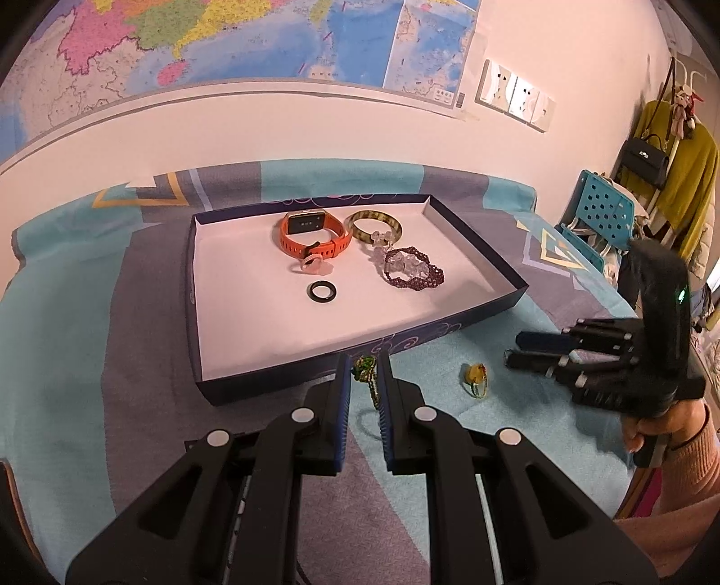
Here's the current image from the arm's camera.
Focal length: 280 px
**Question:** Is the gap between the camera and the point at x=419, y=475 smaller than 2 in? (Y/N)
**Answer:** N

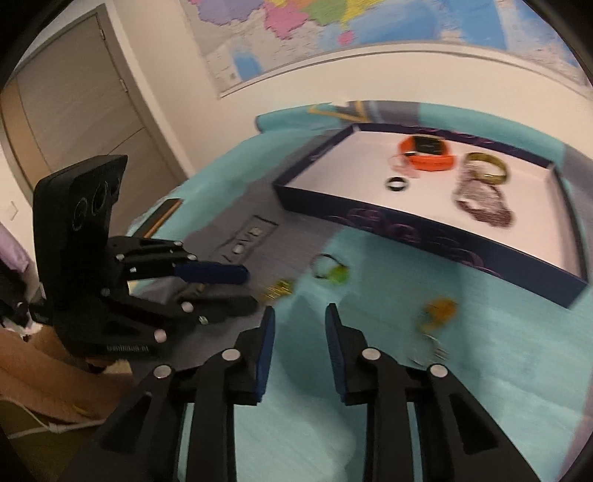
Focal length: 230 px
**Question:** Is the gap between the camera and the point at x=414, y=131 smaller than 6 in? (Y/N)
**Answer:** N

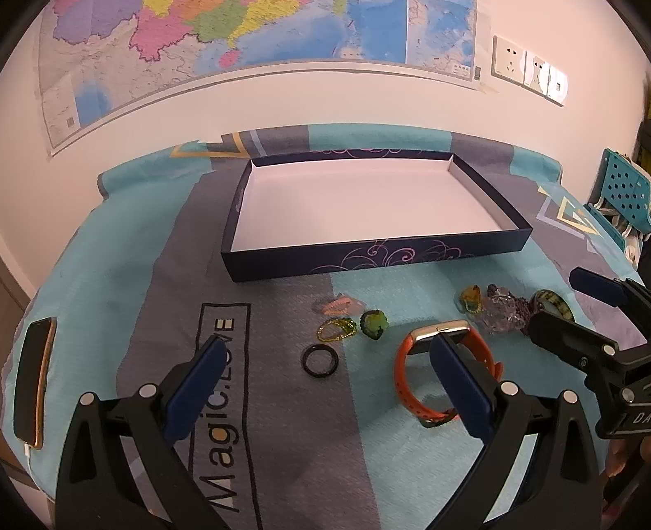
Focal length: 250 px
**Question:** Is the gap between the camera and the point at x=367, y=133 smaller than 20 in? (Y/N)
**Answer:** Y

